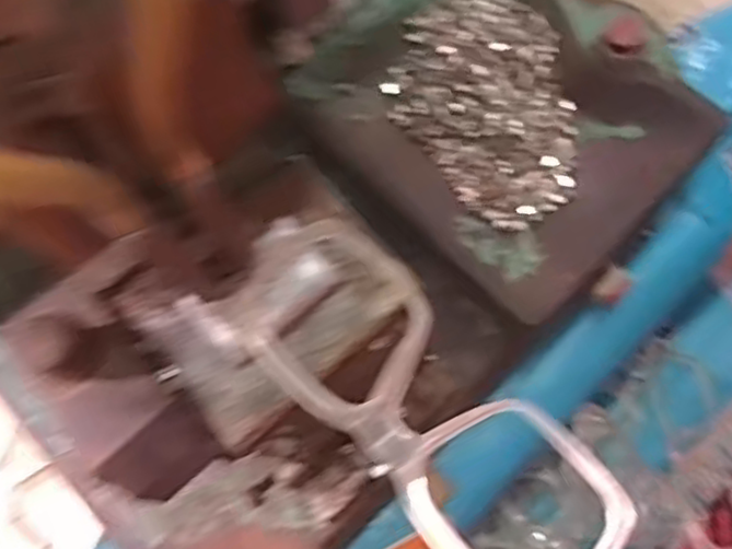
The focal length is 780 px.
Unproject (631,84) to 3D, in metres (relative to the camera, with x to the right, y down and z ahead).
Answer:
(0.135, -0.097, 0.382)

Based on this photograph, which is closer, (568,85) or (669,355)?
(568,85)

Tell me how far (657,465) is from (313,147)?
0.961 feet

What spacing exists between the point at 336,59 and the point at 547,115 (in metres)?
0.115

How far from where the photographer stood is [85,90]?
14.9 cm

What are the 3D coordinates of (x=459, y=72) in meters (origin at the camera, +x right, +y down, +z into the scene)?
(0.049, -0.105, 0.399)

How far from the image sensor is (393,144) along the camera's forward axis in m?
0.391

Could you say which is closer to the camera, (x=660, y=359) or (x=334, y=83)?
(x=334, y=83)

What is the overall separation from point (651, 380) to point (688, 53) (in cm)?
21.0

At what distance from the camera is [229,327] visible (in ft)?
0.793

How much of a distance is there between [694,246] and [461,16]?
0.606 ft

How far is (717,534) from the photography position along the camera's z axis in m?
0.469

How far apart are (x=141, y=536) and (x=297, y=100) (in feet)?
0.717

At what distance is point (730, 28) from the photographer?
43.7cm

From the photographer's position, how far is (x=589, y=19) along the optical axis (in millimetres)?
395

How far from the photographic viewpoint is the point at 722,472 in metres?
0.487

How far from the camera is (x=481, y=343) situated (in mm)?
381

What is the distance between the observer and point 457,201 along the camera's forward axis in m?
0.378

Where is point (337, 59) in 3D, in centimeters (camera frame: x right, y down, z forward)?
(-1.4, -11.4, 41.0)

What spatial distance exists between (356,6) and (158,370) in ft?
0.793

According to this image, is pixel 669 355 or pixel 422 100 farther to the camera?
pixel 669 355
